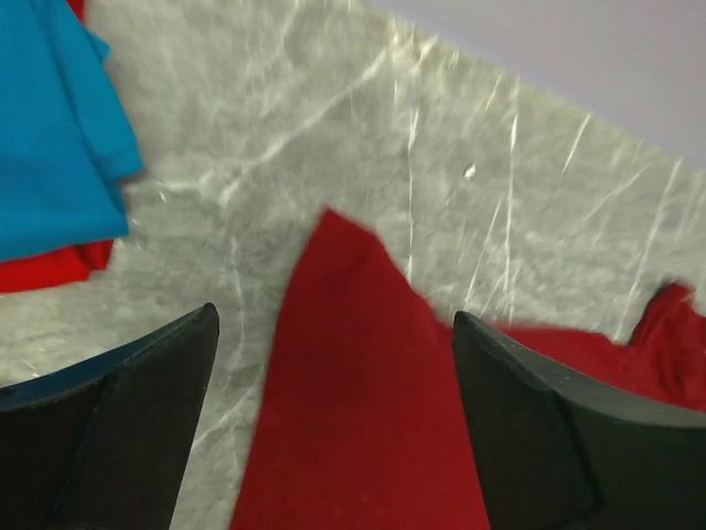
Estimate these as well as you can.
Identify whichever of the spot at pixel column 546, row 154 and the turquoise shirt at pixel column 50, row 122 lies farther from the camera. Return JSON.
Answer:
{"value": "spot at pixel column 546, row 154"}
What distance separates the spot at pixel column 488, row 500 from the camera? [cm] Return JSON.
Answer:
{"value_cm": 11}
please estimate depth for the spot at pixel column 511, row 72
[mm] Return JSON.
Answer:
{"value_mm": 358}
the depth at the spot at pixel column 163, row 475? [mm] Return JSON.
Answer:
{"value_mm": 108}
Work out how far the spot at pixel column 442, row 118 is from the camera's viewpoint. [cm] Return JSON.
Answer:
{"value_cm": 33}
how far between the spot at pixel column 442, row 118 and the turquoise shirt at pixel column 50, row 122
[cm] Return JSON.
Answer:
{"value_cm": 26}
